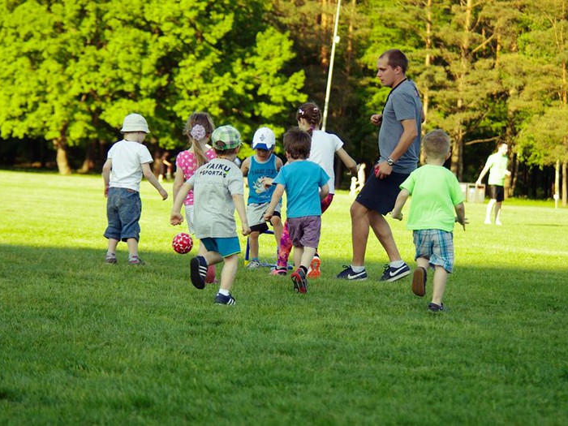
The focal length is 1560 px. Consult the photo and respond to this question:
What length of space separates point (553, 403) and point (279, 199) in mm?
7986

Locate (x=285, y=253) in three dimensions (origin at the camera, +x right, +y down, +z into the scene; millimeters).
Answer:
(13, 435, 16755)

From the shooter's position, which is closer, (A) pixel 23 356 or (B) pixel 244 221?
(A) pixel 23 356

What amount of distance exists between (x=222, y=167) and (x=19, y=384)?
5.57 m

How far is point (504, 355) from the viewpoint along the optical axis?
955 cm

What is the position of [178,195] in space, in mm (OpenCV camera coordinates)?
(-945, -159, 13955)

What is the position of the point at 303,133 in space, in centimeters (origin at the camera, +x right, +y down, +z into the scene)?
(20, -79, 1546)

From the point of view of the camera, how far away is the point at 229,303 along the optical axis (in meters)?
12.7

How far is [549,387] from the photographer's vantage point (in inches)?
322

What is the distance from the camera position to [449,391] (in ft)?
25.9

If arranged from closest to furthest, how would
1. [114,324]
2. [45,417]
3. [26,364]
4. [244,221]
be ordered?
[45,417] < [26,364] < [114,324] < [244,221]

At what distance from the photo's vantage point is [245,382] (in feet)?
26.6

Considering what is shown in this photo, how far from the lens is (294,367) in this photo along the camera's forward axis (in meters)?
8.73

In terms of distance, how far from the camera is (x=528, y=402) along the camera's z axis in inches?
300

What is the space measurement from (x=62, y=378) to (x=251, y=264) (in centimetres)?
1009

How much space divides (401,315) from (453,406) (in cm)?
470

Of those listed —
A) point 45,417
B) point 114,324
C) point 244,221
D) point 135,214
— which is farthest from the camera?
point 135,214

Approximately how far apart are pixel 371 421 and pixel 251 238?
11617 mm

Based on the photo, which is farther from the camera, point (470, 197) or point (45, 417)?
point (470, 197)

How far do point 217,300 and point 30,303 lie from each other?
1557mm

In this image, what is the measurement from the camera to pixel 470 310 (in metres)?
12.9

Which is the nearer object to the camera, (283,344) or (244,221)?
(283,344)

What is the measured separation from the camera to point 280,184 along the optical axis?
15269 mm
